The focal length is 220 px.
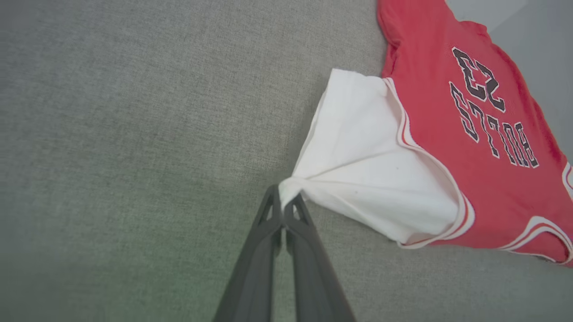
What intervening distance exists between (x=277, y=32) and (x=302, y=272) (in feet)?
0.563

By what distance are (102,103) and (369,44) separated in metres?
0.211

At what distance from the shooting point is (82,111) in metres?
0.120

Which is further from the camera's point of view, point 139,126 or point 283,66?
point 283,66

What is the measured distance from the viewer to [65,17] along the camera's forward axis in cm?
12.6

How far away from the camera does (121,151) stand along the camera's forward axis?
0.120m

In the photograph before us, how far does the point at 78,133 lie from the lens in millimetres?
117

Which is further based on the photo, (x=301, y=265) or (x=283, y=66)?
(x=283, y=66)

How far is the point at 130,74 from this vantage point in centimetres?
13.3

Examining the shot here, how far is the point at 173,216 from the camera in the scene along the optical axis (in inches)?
4.70

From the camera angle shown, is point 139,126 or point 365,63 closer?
point 139,126

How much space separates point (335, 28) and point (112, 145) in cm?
19.2

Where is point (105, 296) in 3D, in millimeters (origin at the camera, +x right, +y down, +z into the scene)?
(-90, 71, 104)

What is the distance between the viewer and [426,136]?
0.174 m

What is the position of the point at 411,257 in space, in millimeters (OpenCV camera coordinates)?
(91, 76, 158)

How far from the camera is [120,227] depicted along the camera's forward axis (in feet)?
0.366

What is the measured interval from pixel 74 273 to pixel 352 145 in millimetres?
164
